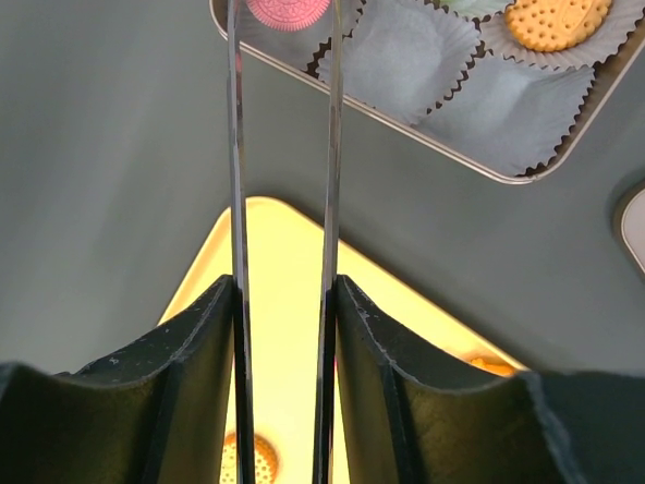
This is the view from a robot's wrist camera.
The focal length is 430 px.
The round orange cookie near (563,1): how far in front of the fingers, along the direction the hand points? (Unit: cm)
Around 13.8 cm to go.
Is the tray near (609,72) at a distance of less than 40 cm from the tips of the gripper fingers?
yes
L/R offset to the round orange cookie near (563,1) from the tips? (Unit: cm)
From here, 13.6 cm right.
